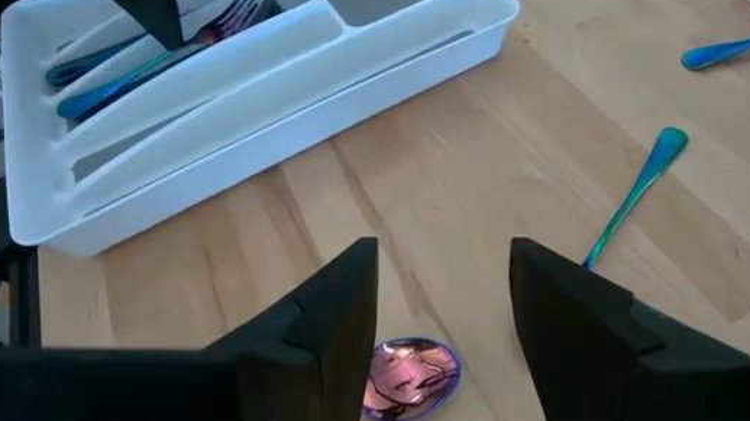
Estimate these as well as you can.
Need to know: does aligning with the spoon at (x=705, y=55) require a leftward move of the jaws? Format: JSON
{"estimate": false}
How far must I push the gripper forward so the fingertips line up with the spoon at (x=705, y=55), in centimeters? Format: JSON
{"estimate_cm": 27.9}
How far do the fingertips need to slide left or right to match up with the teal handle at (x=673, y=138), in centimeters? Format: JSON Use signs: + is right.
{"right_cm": 18.2}
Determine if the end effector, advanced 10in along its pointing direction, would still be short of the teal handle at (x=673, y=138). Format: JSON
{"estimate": false}
